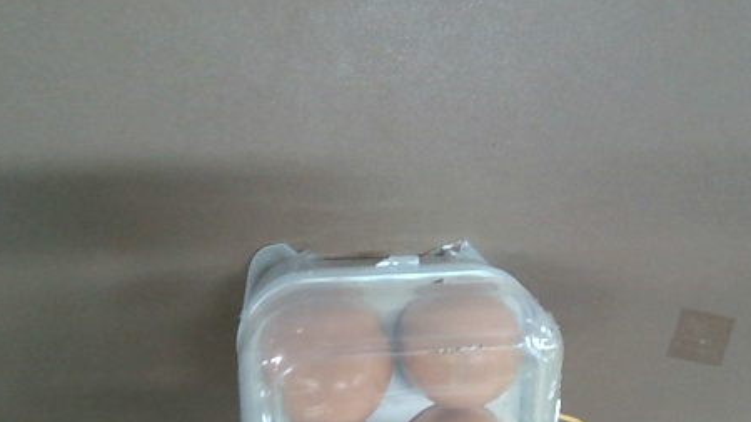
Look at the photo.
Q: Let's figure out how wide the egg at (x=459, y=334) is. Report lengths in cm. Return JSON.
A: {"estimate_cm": 3.9}
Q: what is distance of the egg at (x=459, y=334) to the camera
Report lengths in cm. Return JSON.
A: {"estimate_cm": 20.2}
